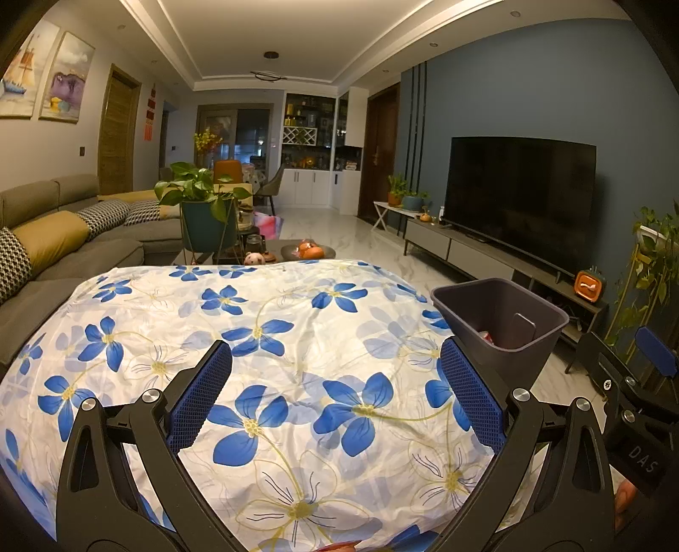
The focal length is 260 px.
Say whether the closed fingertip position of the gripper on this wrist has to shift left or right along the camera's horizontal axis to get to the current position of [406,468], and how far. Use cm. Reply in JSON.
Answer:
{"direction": "right", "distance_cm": 6.5}

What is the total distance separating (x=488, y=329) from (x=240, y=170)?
3162 mm

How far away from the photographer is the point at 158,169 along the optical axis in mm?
3394

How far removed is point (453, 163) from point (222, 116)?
14.200ft

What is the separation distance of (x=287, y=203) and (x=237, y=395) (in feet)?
16.34

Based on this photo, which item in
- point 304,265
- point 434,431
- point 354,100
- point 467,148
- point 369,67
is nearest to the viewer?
point 434,431

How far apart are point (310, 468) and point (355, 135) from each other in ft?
15.88

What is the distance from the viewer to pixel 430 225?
2.29 m

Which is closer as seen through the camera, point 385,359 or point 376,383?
point 376,383

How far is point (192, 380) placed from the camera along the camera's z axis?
0.243 feet

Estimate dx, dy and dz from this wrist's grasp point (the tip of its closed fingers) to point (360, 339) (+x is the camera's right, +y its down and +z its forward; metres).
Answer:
(0.031, 0.054, 0.200)

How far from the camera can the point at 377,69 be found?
2.90 metres

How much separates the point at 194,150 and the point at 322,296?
505.9 cm

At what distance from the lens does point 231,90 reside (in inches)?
148.70

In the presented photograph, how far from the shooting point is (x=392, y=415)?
0.23 meters

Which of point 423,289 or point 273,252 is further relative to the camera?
point 423,289

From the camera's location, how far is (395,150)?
3341 millimetres

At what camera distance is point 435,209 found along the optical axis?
265.1 centimetres

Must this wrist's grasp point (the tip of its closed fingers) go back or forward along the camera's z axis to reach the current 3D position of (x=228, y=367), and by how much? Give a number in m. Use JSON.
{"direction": "back", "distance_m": 0.029}

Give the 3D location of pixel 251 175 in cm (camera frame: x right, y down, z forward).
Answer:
(-117.1, -131.2, 322.1)

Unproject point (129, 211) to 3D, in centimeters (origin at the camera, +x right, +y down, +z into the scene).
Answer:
(-178.6, -51.9, 164.8)

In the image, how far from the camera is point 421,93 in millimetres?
2547

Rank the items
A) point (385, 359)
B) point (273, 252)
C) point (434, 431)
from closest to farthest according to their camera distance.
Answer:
point (434, 431) → point (385, 359) → point (273, 252)

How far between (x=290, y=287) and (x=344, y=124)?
15.437 ft

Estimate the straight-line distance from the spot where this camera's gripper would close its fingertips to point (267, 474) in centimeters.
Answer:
15.5

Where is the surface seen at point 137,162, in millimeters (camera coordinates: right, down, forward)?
(-2773, -1518, 2561)

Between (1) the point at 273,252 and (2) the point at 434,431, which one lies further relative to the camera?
(1) the point at 273,252
